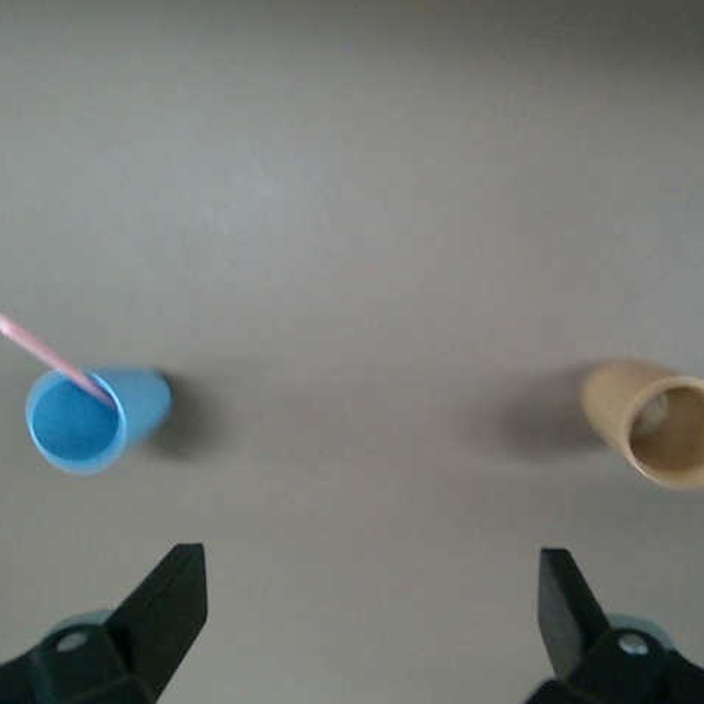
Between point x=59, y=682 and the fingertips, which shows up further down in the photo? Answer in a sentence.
In the photo, point x=59, y=682 appears further down.
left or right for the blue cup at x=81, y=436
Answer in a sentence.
To line up with the blue cup at x=81, y=436, the gripper must shift left.
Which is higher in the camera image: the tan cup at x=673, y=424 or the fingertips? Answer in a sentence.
The tan cup at x=673, y=424 is higher in the camera image.
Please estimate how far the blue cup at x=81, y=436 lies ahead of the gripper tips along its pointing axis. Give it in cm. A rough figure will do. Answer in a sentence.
The approach-axis offset between the TCP and the blue cup at x=81, y=436 is 32 cm.
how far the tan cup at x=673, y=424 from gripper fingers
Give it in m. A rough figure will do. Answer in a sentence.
From the end effector fingertips to the tan cup at x=673, y=424 it is 0.40 m.
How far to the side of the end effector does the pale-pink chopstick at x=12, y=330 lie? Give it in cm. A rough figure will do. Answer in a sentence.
The off-center distance of the pale-pink chopstick at x=12, y=330 from the gripper centerline is 27 cm left.
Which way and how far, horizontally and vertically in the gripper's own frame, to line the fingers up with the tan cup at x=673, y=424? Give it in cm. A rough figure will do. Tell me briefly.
Shift 24 cm right and 4 cm down.
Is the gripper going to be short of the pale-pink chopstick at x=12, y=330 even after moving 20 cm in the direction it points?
Yes.
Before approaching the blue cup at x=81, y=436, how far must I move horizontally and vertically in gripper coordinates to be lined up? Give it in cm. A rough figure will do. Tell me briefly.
Move the gripper 28 cm left and 5 cm down.
